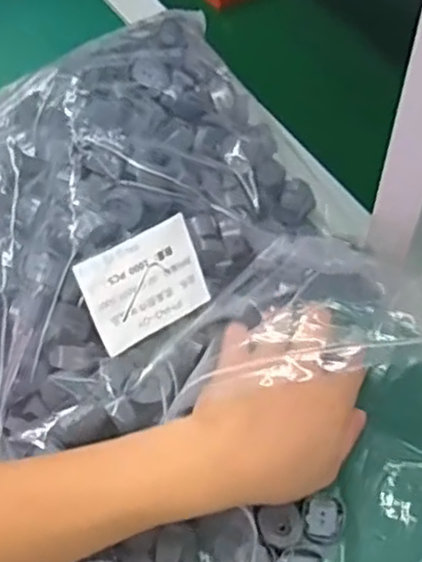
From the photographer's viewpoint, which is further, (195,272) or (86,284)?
(195,272)

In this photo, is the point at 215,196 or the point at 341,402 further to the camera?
the point at 215,196

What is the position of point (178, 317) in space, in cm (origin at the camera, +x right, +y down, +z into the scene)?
(-2.0, 2.4, 43.7)

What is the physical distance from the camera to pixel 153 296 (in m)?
0.427

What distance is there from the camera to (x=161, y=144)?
48.3 centimetres

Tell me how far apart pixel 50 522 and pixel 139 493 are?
0.046 metres

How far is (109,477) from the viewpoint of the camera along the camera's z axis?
1.103 ft

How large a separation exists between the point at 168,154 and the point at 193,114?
35 mm

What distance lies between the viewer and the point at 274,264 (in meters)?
0.451

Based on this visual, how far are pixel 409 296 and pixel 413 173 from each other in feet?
0.376

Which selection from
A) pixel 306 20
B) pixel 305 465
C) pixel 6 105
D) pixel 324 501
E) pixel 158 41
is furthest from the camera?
pixel 306 20

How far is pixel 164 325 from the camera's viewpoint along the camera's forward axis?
1.425 ft

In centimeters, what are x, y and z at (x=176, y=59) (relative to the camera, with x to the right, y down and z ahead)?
(-2.4, -15.2, 51.3)

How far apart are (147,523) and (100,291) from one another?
0.138 m

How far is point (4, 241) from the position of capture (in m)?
0.427

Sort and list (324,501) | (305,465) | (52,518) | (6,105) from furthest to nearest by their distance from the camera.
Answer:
(6,105), (324,501), (305,465), (52,518)

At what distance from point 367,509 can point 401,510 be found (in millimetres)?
21

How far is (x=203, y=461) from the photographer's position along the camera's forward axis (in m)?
0.345

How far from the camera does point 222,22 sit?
28.28 inches

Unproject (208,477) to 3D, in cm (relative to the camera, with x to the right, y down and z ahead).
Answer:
(-0.1, 10.2, 34.5)

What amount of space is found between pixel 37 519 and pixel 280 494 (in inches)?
5.09

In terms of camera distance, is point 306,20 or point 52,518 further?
point 306,20

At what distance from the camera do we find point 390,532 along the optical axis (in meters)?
0.383
